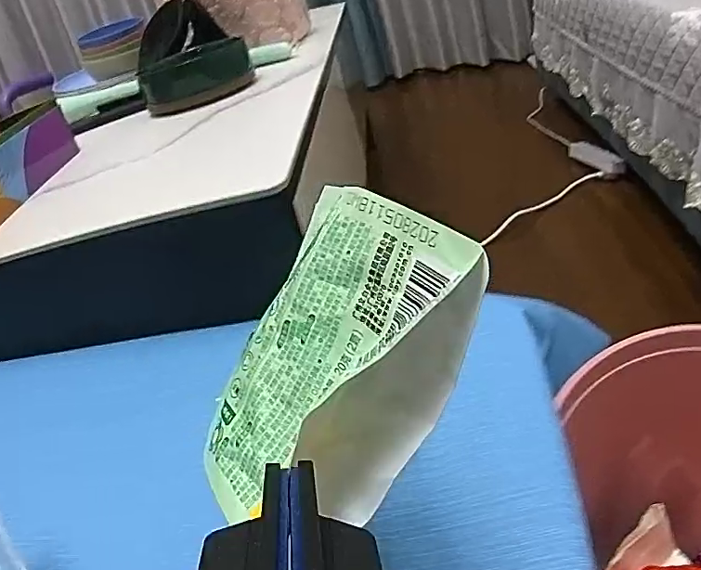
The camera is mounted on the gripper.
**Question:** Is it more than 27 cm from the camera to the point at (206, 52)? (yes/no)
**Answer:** yes

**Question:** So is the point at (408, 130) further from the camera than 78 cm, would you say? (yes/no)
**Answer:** yes

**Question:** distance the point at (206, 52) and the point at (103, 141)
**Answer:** 17.4 cm

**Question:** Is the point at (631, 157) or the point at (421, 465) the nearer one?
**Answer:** the point at (421, 465)

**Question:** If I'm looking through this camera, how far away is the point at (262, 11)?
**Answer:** 80.6 cm

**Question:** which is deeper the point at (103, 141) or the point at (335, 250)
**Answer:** the point at (103, 141)

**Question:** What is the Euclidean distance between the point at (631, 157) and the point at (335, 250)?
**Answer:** 106.1 cm

